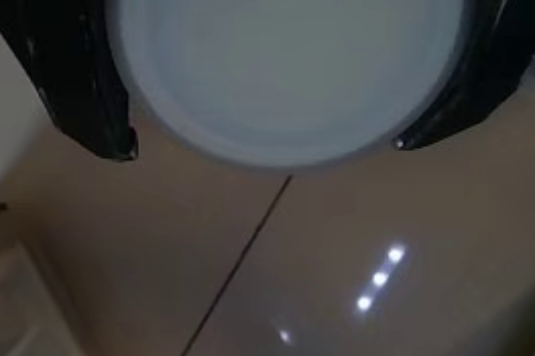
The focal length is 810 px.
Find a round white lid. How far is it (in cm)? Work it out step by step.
Location: (289, 11)
Edge pixels: (110, 2), (468, 2)
Apparent size = 468 - 110 = 358 px
Real size: about 3.3 cm
Depth = focal length * real size / apparent size = 810 * 3.3 / 358 = 7.5 cm
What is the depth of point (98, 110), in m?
0.088
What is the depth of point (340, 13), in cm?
7.5
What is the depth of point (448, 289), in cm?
75.2
